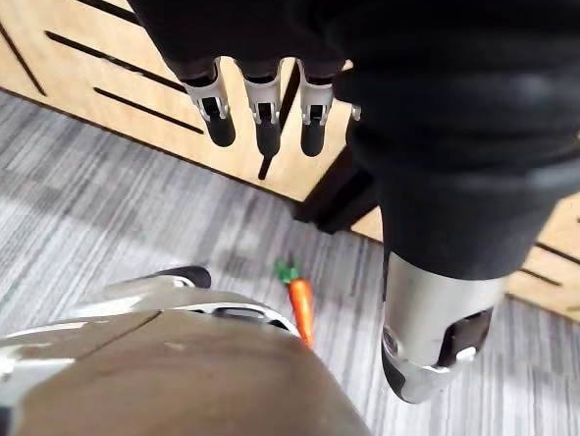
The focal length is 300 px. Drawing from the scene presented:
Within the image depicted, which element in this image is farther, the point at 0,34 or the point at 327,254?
the point at 327,254

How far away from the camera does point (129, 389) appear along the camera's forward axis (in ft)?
0.476

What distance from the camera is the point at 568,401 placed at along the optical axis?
30.98 inches

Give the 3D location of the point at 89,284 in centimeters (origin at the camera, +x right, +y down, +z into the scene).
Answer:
(-40.8, 13.6, 61.7)

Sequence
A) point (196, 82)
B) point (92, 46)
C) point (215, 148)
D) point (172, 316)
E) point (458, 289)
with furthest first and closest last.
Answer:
point (215, 148)
point (92, 46)
point (172, 316)
point (196, 82)
point (458, 289)

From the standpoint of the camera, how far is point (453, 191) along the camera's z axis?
60mm

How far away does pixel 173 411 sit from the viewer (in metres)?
0.130

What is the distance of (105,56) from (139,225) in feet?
1.110

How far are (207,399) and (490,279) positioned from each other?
0.425ft

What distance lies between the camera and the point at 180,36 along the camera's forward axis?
0.086 m

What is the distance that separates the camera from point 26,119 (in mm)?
707

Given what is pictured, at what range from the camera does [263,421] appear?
0.126m

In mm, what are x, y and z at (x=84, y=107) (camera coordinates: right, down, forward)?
(-414, -222, 618)

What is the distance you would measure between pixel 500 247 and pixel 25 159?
0.888m

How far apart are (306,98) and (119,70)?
48.6cm

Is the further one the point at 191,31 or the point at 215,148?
the point at 215,148

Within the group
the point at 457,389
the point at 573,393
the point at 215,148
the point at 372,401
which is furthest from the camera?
the point at 573,393

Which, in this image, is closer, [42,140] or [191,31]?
[191,31]

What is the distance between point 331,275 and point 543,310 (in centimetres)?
67.9

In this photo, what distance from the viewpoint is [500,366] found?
0.774 meters

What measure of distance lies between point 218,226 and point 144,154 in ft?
0.832

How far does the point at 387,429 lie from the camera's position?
65.4 cm

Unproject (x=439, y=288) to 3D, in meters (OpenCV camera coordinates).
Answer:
(0.039, 0.019, 0.077)
